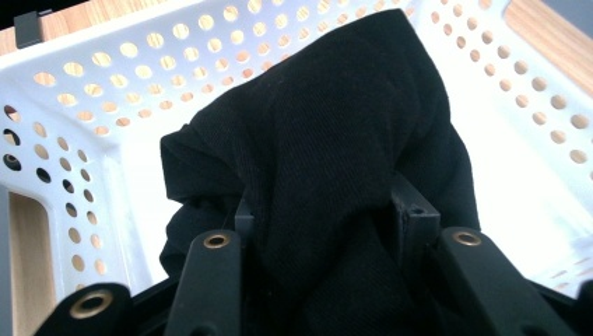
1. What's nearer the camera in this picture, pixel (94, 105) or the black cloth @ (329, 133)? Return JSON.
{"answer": "black cloth @ (329, 133)"}
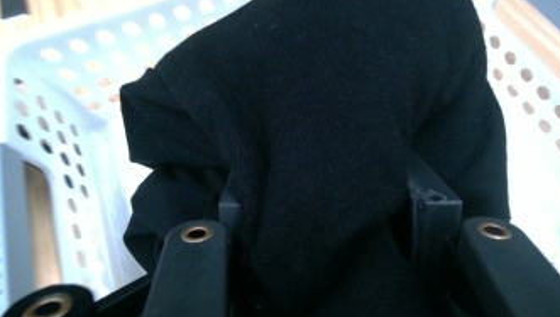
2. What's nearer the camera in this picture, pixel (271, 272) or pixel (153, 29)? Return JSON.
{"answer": "pixel (271, 272)"}
